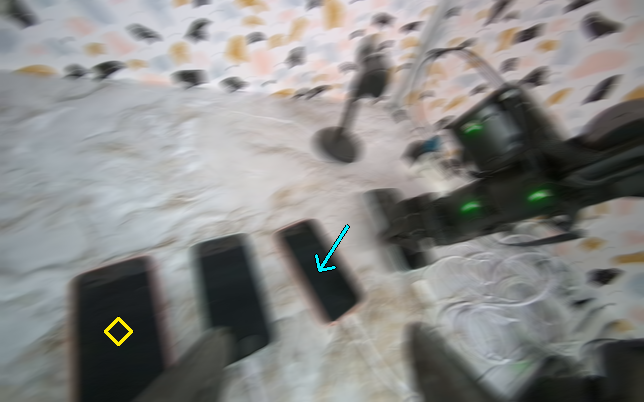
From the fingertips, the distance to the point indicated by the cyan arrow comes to 23 cm.
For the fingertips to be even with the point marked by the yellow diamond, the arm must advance 9 cm.
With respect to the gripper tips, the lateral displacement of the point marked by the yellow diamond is 20 cm left.
